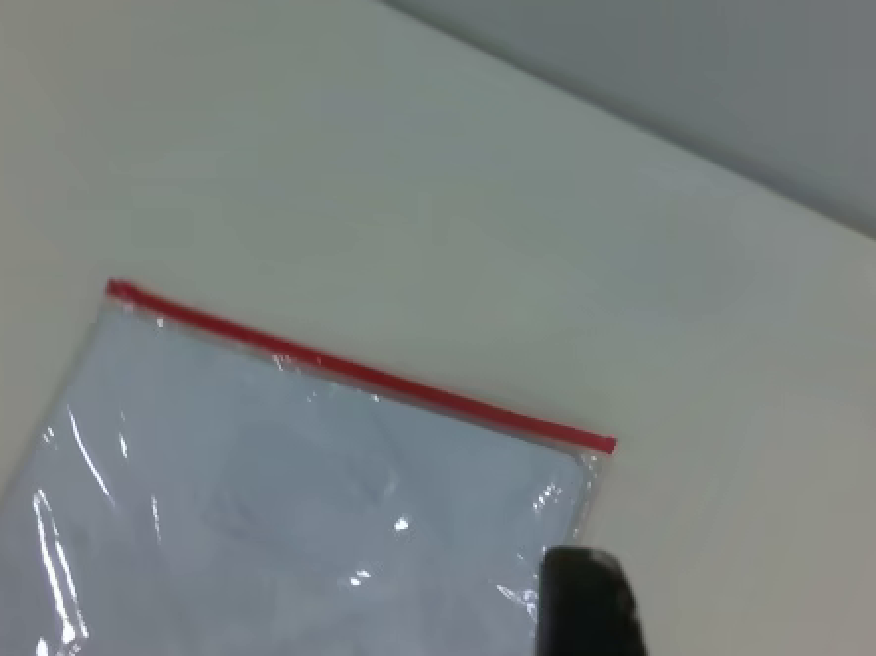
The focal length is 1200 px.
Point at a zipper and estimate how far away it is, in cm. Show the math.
Position in the image: (355, 371)
Edge pixels: (108, 290), (612, 451)
Size in the image = √((612 − 108)² + (451 − 290)²) = 529 px
True size ≈ 31.7 cm
Distance from the camera = focal length × true size ÷ size in the image = 1200 × 31.7 ÷ 529 = 71.9 cm
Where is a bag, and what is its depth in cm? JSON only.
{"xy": [266, 551], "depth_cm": 66.8}
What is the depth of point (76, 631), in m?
0.654
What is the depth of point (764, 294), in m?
0.734
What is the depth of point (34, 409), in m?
0.708
